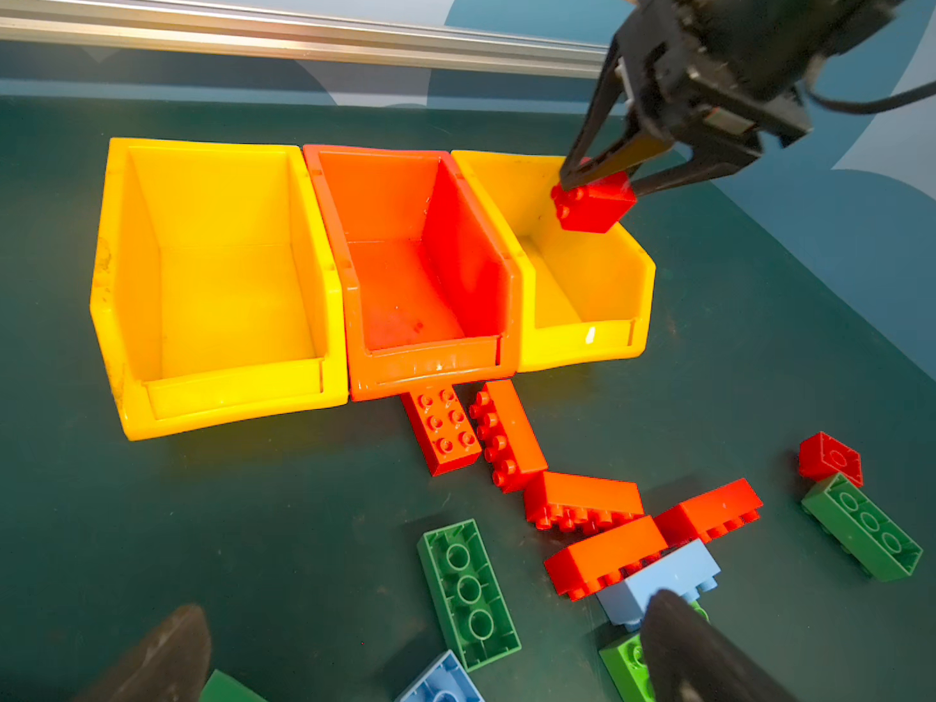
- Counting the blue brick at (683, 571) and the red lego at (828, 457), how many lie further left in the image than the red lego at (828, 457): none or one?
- One
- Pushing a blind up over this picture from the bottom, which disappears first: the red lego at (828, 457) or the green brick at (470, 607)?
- The green brick
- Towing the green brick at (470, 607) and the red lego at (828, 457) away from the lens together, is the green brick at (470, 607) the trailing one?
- Yes
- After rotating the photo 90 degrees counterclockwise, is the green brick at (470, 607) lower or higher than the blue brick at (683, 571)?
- Lower
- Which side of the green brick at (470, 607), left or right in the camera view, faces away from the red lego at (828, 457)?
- Left
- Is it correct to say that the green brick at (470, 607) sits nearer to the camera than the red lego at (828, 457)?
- Yes
